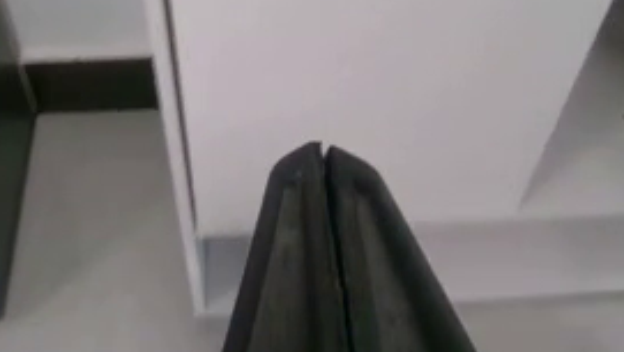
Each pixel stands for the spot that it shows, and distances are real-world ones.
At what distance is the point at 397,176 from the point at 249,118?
93 millimetres

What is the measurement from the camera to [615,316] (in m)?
0.535

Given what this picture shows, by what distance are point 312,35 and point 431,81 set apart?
6.4 centimetres

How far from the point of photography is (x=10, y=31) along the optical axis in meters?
0.558

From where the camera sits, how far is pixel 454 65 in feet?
1.127

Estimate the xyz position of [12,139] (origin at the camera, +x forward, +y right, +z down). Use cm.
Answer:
(55.4, -22.6, -2.8)

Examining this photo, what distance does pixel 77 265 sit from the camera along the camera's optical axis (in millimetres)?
536

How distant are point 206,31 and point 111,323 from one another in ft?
0.896

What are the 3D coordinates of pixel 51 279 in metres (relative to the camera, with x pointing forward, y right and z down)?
(0.528, -0.188, 0.075)

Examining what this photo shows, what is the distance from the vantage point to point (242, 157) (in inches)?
14.89

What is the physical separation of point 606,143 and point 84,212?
0.371 m

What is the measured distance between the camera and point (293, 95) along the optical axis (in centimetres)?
34.6

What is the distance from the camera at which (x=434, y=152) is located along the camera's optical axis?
39.2 centimetres

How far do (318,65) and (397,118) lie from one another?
0.055 m

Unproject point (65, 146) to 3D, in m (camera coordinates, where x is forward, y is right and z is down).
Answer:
(0.609, -0.204, -0.024)

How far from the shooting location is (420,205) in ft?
1.407

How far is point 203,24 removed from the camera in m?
0.309
